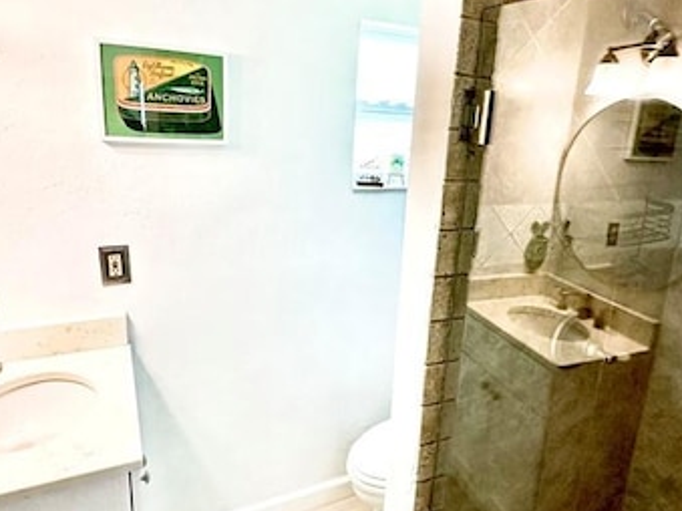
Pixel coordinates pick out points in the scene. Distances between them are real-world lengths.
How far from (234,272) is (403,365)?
785 millimetres

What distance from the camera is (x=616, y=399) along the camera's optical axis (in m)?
1.45

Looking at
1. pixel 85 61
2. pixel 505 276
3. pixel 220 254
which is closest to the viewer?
pixel 505 276

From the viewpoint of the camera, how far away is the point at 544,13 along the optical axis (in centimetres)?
98

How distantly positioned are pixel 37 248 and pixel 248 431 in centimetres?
98

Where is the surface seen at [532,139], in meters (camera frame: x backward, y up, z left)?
(-1.09, 0.28, -0.47)

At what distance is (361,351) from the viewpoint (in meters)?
2.05

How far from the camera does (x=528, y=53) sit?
1002 mm

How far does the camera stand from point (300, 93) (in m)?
1.66

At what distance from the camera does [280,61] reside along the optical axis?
1.60 m

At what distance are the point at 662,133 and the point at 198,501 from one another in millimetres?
2059

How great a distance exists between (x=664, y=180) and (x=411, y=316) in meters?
0.86

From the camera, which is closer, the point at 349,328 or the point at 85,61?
the point at 85,61

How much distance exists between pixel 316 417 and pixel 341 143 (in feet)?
3.73

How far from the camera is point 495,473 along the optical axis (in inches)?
53.1

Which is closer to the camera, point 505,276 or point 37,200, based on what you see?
point 505,276

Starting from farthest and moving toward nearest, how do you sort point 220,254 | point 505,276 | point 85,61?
1. point 220,254
2. point 85,61
3. point 505,276

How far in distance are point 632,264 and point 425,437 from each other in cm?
82

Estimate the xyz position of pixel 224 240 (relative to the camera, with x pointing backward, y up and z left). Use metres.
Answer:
(-1.72, 0.06, 0.39)

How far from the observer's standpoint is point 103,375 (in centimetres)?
152

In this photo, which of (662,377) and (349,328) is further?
(349,328)

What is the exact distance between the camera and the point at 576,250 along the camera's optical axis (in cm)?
132

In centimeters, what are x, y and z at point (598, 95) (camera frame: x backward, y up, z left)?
(-116, 42, -68)
